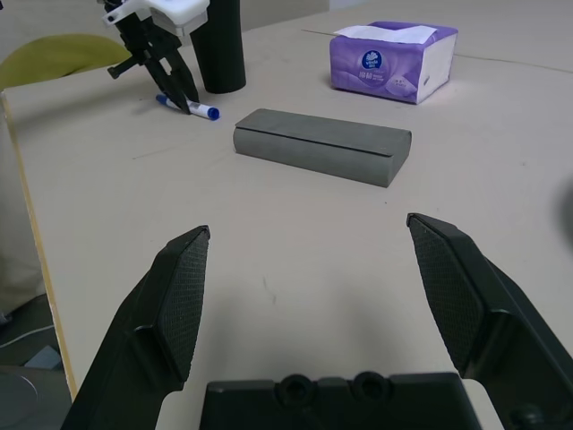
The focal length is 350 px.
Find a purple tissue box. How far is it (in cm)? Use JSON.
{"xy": [405, 72], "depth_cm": 39.2}
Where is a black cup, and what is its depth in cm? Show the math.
Position in the image: (218, 40)
Opposite edges: (194, 48), (241, 44)
Span in the image = √((241 − 194)² + (48 − 44)²) = 47 px
True span ≈ 6.3 cm
Distance = focal length × true span / span in the image = 350 × 6.3 / 47 = 46.9 cm
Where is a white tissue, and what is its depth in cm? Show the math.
Position in the image: (413, 35)
Opposite edges: (338, 34), (431, 34)
Span in the image = 431 − 338 = 93 px
True span ≈ 10.6 cm
Distance = focal length × true span / span in the image = 350 × 10.6 / 93 = 39.9 cm
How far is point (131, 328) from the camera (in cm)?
7.9
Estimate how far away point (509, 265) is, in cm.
20.9
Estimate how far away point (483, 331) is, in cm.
7.9
